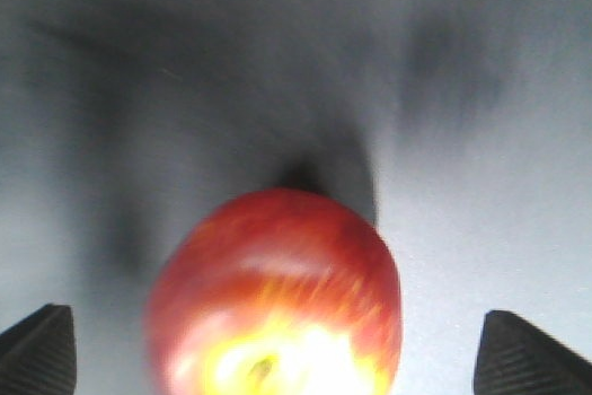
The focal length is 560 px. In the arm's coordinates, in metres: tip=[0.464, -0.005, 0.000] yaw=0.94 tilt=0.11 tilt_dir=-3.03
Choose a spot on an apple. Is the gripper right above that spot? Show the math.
Apple: at (275, 312)
Where the gripper would land: (288, 298)
Gap right in the picture ~ -0.003 m
Gap up in the picture ~ -0.003 m
Picture right, in the arm's axes = (cos(yaw), sin(yaw)) = (cos(0.94), sin(0.94)) = (0.590, 0.808)
Picture up, in the arm's axes = (-sin(yaw), cos(yaw)) = (-0.808, 0.590)
Move = gap right * picture right + gap up * picture up = -0.003 * (0.590, 0.808) + (-0.003) * (-0.808, 0.590) = (0.001, -0.004) m
Goal = tip + move = (0.464, -0.005) + (0.001, -0.004) = (0.465, -0.009) m
Distance to move = sqrt(0.001**2 + (-0.004)**2) = 0.004 m
Lined up (within 0.02 m)? 0.004 < 0.02, so yes
